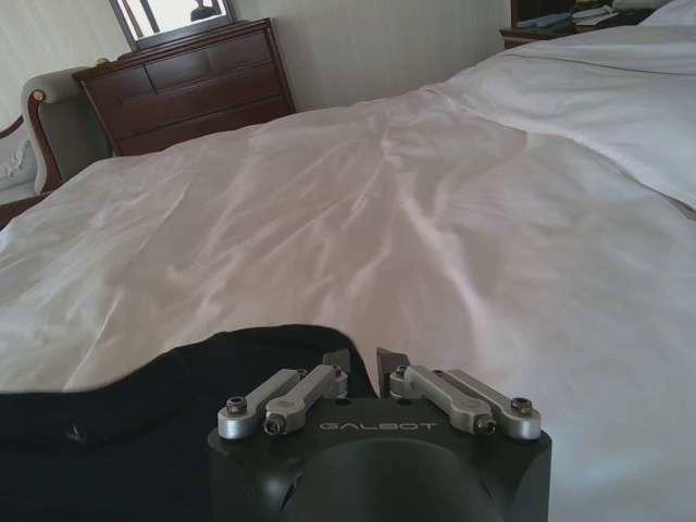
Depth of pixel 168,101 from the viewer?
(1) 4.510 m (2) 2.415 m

(2) 2.415 m

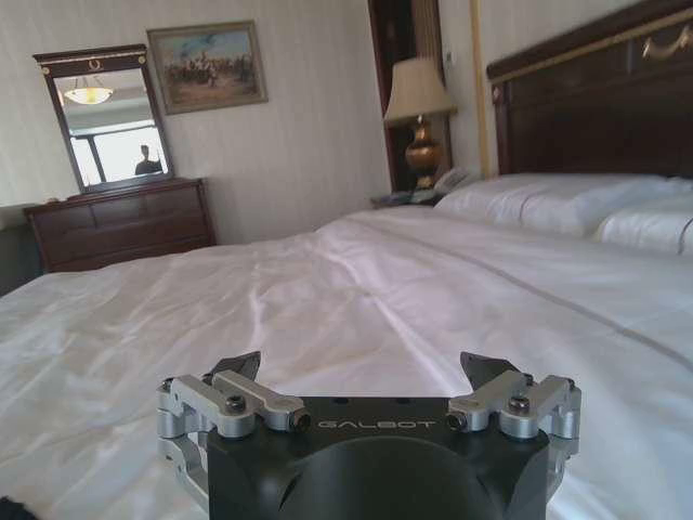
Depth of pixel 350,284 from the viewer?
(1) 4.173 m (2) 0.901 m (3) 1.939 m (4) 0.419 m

(2) 0.901 m

